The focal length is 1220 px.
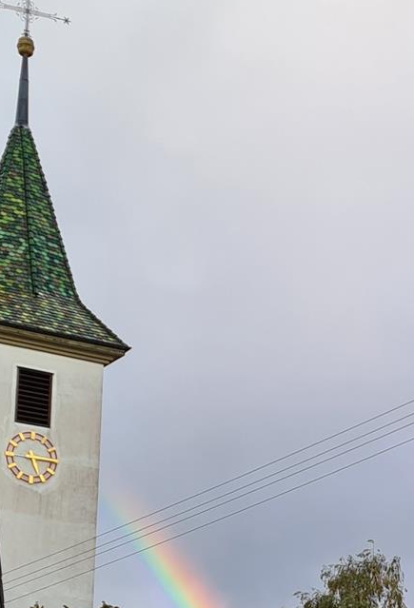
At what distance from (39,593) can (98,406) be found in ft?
18.5

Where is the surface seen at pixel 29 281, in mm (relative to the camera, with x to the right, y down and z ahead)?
(-4713, -605, 32396)

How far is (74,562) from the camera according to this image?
29.1 metres

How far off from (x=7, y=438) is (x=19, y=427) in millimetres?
466

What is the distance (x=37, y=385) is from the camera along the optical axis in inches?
1229

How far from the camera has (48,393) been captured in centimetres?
3135

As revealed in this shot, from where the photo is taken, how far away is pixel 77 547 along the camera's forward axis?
29.5 meters

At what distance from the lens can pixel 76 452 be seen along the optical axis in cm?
3112

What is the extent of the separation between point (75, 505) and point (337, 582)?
7.43 metres

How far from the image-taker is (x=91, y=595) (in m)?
29.4

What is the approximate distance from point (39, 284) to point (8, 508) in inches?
252

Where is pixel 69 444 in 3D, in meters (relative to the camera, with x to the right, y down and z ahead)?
(-3.51, 3.58, 31.10)

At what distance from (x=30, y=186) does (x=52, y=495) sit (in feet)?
31.7

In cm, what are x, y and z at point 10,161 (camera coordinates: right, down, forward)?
(-568, -413, 3544)

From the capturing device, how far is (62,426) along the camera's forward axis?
31197mm

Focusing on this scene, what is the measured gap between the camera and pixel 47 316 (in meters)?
31.8

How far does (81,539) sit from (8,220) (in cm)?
920

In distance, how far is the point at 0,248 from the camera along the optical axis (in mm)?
32736
